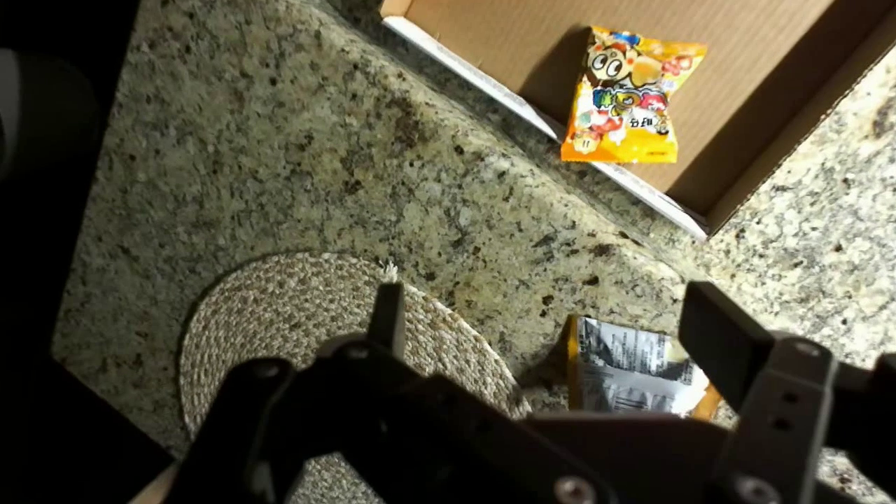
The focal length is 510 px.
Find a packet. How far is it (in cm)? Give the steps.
Pixel: (639, 67)
Edges: (617, 161), (648, 39)
Size in the image = √((648 − 617)² + (161 − 39)²) = 126 px
Physical size ≈ 9.6 cm
Distance from the camera = focal length × physical size / size in the image = 510 × 9.6 / 126 = 38.9 cm
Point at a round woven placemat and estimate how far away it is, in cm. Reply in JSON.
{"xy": [294, 302], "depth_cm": 44.6}
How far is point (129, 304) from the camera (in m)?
0.520
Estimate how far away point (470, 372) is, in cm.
41.1
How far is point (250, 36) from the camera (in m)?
0.383
